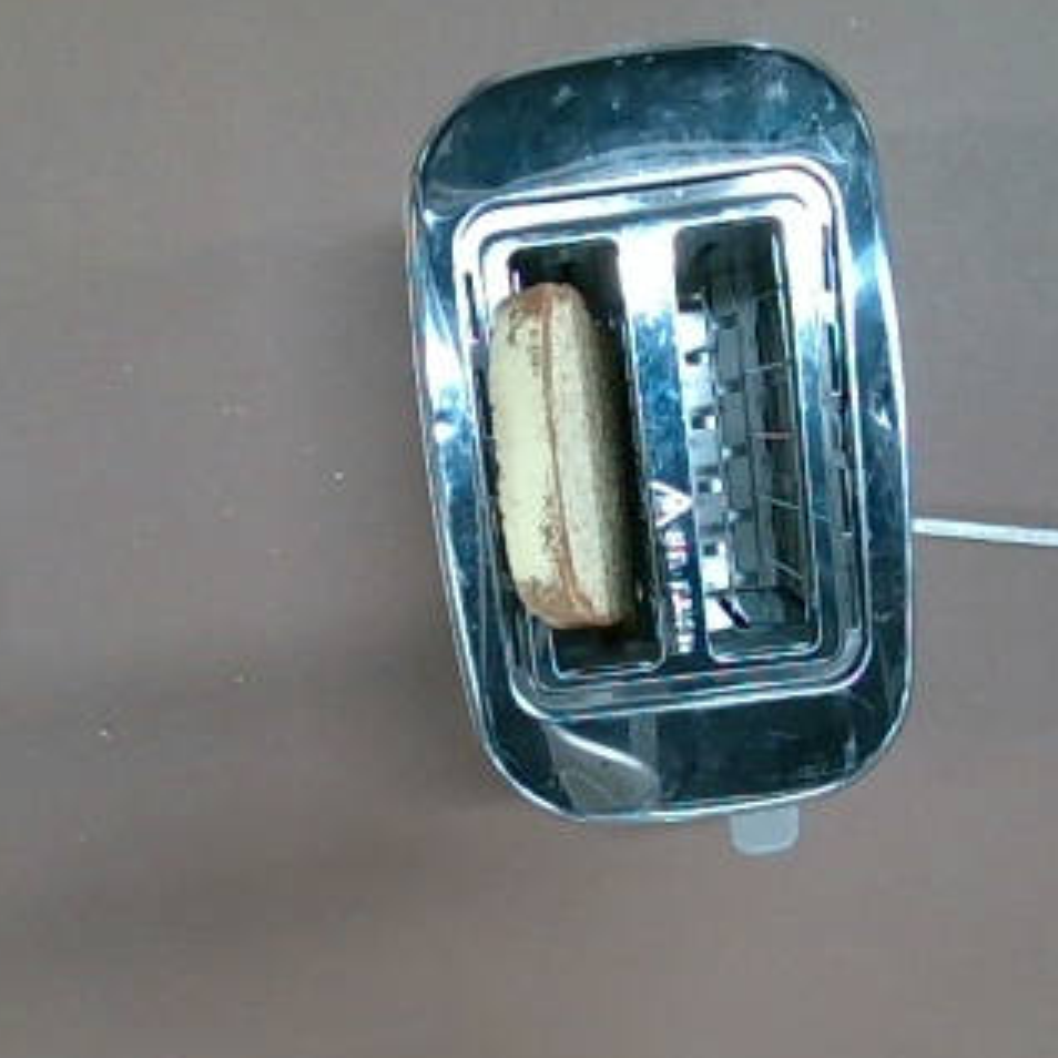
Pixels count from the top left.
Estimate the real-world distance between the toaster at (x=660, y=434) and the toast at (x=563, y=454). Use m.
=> 0.038 m
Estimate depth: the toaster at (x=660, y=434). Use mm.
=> 415 mm
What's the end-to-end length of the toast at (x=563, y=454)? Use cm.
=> 10.7 cm
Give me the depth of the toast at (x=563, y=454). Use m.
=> 0.396 m
